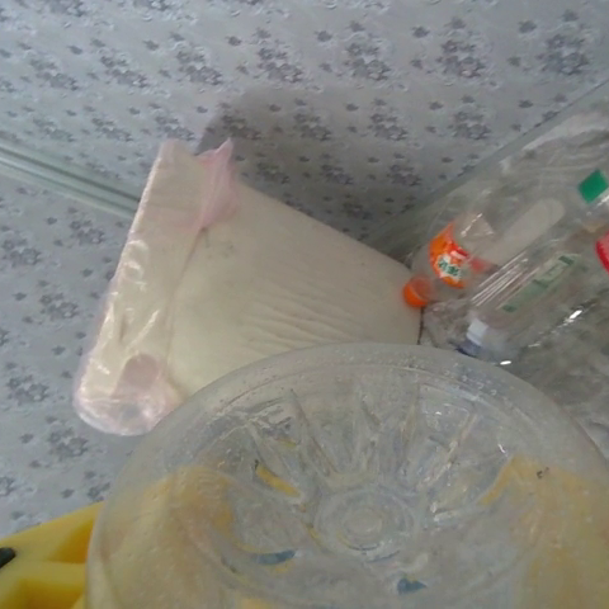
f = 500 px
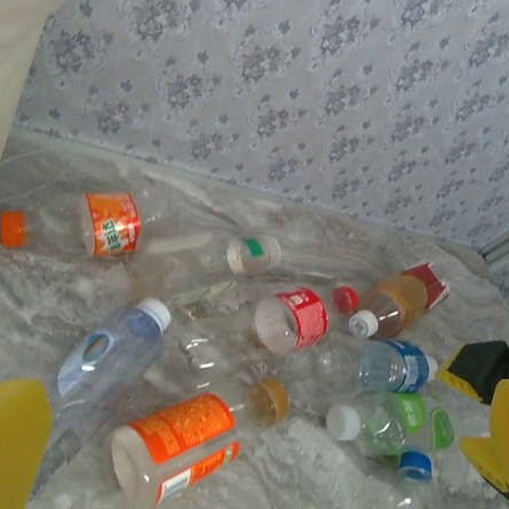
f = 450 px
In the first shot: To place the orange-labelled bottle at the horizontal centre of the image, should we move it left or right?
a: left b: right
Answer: a
